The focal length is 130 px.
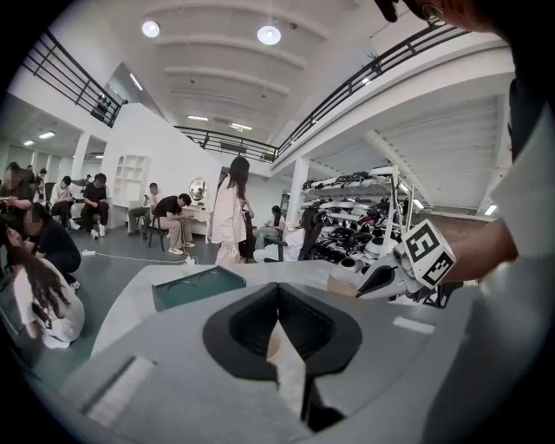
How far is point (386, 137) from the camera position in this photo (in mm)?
1695

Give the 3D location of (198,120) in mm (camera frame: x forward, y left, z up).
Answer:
(6065, 4758, 5951)

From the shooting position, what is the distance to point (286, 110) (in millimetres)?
5053

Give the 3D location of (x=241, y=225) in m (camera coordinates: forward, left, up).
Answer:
(1.338, 0.373, -0.065)

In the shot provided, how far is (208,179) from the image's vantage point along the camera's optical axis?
323.6 centimetres

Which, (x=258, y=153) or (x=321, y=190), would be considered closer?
(x=321, y=190)

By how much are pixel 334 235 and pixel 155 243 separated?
345.5 cm

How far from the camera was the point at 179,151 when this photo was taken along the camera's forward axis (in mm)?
2787

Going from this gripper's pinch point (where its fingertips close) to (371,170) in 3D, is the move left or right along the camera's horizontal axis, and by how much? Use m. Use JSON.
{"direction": "right", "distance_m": 1.134}

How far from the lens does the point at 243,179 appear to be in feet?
3.990

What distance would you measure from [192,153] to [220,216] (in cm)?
300.0

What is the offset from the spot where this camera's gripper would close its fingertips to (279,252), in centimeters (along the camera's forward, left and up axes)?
(145.5, -2.0, -36.0)

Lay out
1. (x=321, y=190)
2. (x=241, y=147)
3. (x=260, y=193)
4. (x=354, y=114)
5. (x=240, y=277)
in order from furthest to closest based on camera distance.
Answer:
(x=260, y=193) → (x=241, y=147) → (x=321, y=190) → (x=354, y=114) → (x=240, y=277)

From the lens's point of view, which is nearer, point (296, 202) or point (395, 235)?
point (395, 235)

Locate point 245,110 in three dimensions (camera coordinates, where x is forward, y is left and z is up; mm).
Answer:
(5781, 1693, 5839)

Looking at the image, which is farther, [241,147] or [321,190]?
[241,147]

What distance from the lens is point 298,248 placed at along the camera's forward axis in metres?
1.520

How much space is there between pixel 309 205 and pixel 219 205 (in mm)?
1874

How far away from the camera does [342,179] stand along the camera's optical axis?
5.929 feet

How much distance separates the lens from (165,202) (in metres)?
1.937

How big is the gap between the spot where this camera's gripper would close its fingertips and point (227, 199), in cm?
119.8

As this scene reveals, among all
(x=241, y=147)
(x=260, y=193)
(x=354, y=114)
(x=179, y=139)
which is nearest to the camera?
(x=354, y=114)

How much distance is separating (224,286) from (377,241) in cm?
161.5

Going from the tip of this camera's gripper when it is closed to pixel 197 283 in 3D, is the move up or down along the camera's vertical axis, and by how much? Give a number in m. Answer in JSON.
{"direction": "down", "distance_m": 0.143}

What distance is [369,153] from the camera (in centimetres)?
235.8

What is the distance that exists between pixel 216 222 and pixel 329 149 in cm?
243.0

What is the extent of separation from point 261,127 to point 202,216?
7136mm
